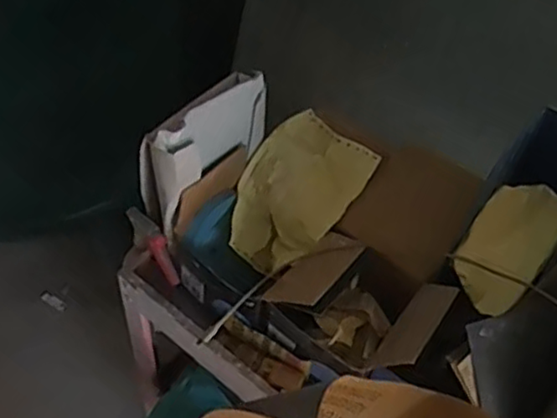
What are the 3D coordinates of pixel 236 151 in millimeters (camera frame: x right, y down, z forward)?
(-49, -68, 786)

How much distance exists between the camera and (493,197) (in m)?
0.696

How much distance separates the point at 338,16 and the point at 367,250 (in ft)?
1.798

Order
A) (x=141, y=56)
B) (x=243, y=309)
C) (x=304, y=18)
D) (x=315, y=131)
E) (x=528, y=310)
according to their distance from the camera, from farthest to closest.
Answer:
(x=141, y=56)
(x=304, y=18)
(x=315, y=131)
(x=243, y=309)
(x=528, y=310)

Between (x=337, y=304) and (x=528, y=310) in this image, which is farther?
(x=337, y=304)

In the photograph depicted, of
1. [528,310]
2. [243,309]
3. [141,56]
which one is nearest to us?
[528,310]

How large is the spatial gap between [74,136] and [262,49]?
542mm

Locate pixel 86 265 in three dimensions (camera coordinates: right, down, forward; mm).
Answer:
(-467, 136, 1654)

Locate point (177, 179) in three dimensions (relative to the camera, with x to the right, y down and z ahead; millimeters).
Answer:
(-108, -32, 721)

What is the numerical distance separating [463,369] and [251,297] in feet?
0.779

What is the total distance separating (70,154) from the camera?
154.3cm

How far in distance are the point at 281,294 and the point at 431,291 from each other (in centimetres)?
16.2

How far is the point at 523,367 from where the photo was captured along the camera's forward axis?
2.050 feet

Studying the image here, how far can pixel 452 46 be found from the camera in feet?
3.579

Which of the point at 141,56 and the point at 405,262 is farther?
the point at 141,56

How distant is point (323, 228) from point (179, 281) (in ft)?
0.611

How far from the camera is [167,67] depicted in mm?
1625

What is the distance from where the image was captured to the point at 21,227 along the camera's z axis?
1555 millimetres

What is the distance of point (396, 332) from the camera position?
0.709m

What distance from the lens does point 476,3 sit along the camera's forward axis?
106.1 centimetres

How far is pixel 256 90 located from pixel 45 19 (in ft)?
2.721

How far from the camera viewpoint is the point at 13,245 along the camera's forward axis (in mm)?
1568

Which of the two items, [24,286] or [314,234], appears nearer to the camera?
[314,234]
